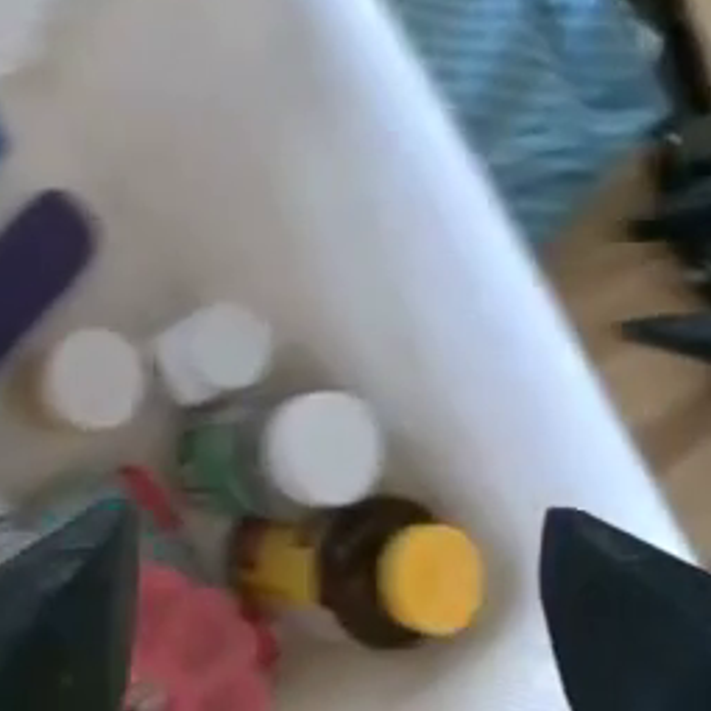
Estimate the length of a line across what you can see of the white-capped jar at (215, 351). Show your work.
Physical span ≈ 6.1 cm
Endpoints: (159, 373), (271, 331)
Span in the image = √((271 - 159)² + (373 - 331)²) = 120 px
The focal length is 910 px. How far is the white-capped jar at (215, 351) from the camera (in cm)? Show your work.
Depth = focal length × physical span / span in the image = 910 × 6.1 / 120 = 46.3 cm
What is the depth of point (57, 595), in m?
0.079
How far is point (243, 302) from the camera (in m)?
0.442
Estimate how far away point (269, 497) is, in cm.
40.7
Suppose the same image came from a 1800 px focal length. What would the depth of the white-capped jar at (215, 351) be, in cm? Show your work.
Depth = focal length × physical span / span in the image = 1800 × 6.1 / 120 = 91.5 cm
